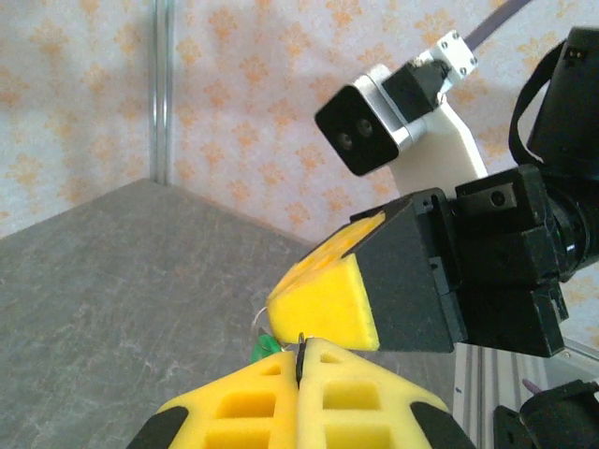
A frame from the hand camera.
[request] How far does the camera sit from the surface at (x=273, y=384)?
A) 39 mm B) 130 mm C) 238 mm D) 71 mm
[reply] D) 71 mm
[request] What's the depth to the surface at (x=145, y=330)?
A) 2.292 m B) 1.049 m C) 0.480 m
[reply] C) 0.480 m
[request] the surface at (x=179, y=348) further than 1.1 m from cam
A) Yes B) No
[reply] B) No
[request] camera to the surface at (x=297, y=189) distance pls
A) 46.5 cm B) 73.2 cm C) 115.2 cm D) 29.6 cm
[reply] B) 73.2 cm
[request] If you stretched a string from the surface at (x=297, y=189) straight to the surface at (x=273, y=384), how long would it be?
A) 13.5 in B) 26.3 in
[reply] B) 26.3 in
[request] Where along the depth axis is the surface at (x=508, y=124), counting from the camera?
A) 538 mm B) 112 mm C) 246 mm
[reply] A) 538 mm
